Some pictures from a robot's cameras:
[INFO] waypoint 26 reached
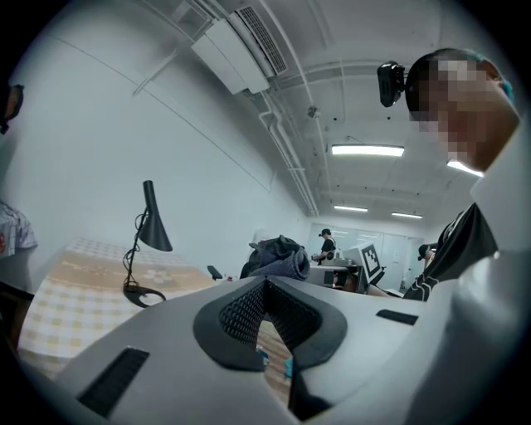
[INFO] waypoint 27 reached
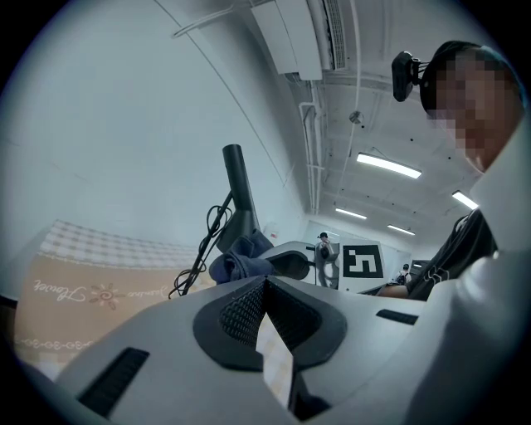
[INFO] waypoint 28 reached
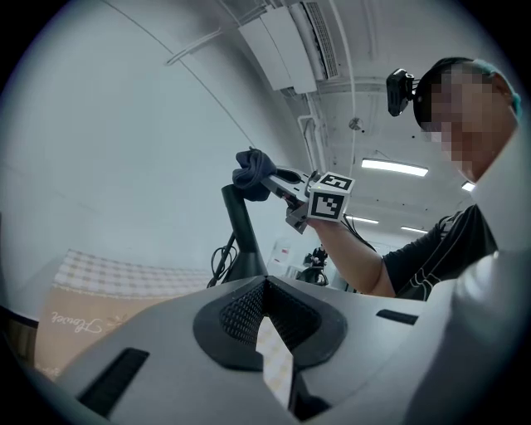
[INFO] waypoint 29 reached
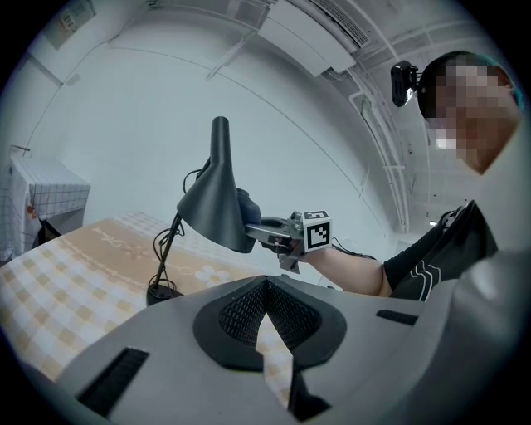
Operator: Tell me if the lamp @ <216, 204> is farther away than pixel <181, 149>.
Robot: no
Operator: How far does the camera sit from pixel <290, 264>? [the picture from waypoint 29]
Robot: around 29 centimeters
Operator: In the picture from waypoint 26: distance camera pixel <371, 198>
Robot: around 410 centimeters
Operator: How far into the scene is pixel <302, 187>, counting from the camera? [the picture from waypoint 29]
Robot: around 134 centimeters
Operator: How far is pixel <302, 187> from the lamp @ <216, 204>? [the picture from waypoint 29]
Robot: around 128 centimeters
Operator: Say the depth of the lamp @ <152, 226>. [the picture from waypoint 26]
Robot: around 39 centimeters
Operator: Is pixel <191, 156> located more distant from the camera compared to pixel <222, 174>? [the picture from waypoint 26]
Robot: no
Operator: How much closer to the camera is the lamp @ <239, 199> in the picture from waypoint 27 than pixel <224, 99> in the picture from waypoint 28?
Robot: 65 centimeters
